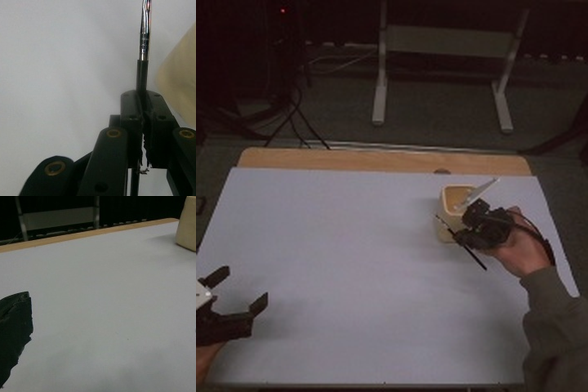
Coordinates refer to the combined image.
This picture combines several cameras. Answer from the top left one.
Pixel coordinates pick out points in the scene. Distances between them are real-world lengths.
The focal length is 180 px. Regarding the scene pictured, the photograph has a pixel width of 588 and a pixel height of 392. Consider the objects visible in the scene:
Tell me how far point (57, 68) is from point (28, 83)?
35mm

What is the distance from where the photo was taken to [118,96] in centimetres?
20.1

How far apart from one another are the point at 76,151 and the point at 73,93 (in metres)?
0.063

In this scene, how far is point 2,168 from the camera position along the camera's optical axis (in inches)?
7.78

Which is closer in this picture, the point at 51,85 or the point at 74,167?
the point at 74,167

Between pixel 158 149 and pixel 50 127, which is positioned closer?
pixel 158 149

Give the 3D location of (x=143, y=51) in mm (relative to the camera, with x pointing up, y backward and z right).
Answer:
(27, -99, 26)

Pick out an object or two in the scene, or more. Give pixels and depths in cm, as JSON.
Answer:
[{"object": "thin black pen-like stick", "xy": [141, 77], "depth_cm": 10.4}]

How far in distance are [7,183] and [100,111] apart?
0.394 feet

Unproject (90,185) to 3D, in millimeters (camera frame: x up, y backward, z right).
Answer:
(-25, -51, -2)

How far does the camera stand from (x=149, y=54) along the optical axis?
0.207m

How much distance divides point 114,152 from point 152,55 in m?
0.170

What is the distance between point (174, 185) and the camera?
68mm

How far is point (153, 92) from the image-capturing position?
0.360 ft

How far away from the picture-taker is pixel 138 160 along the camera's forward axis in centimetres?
8.2

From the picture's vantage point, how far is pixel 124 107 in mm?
91

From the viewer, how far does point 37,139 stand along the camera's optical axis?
0.656 feet

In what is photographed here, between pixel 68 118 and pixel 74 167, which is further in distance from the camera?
pixel 68 118
